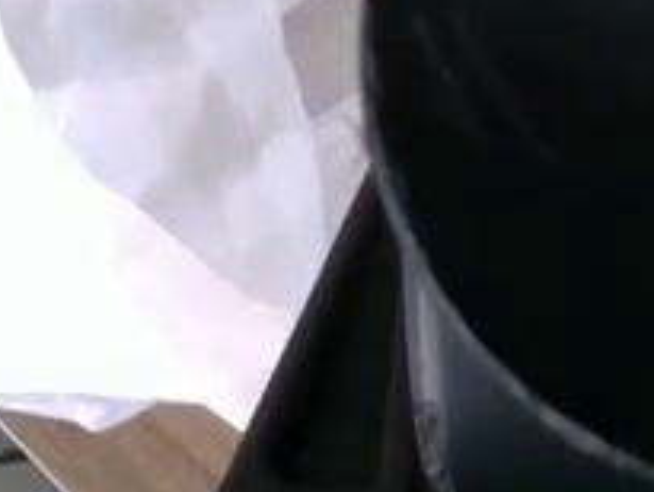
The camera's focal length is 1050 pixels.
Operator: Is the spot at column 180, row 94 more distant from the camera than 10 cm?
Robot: Yes
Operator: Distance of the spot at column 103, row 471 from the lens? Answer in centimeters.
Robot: 20.5 cm
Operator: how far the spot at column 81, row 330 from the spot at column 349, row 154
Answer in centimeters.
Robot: 7.6 cm
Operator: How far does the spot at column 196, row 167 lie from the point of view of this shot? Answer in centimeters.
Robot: 21.3 cm
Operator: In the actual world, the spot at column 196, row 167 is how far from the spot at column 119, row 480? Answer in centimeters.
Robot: 6.1 cm
